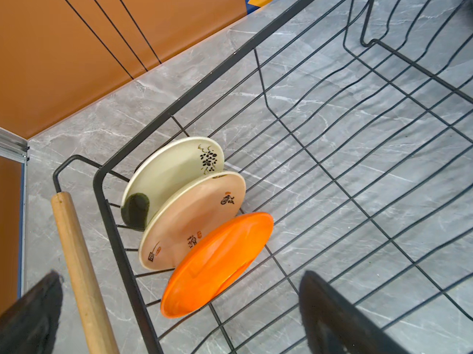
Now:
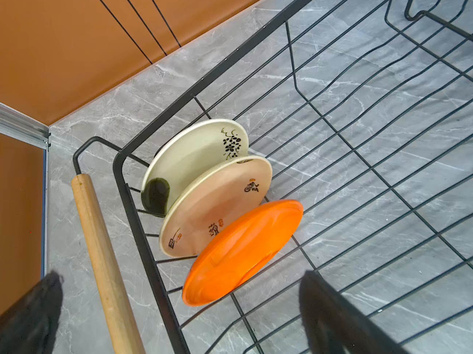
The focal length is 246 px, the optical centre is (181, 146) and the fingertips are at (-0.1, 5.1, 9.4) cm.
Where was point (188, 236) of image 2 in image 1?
[167, 249]
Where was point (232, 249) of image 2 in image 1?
[210, 259]
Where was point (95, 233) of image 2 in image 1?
[75, 250]
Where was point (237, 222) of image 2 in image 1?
[214, 233]
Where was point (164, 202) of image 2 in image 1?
[144, 216]
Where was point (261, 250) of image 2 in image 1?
[237, 260]
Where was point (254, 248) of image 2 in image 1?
[230, 259]
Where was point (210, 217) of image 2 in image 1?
[189, 230]
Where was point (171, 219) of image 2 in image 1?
[150, 232]
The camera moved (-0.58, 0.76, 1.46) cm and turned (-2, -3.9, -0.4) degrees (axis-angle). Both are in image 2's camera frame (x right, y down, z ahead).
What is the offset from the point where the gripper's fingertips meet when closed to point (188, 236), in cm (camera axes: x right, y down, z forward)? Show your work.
Same point in image 1: (167, 249)
Lens distortion: small
With the camera's turn undone = (167, 249) rotated by (2, 3.9, 0.4) degrees = (183, 239)
Parallax in x = 183 − 188 = -5 px, too small to triangulate
Depth by eye ≈ 30.6 cm
Right of the camera ≈ 0.9 cm
Down from the camera ≈ 10.4 cm
From the fingertips = (right, down, depth) − fingertips = (0.9, 10.4, 30.6) − (-0.1, 5.1, 9.4) = (1.0, 5.3, 21.2) cm
Between the fingers? no
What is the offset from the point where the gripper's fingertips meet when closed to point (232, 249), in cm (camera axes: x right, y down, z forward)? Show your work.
Same point in image 1: (210, 259)
Lens distortion: small
With the camera's turn undone = (210, 259) rotated by (2, 3.9, 0.4) degrees = (226, 250)
Parallax in x = 226 − 232 = -6 px, too small to triangulate
Depth by eye ≈ 23.2 cm
Right of the camera ≈ 4.9 cm
Down from the camera ≈ 9.1 cm
From the fingertips = (right, down, depth) − fingertips = (4.9, 9.1, 23.2) − (-0.1, 5.1, 9.4) = (5.0, 4.0, 13.8) cm
Between the fingers? no
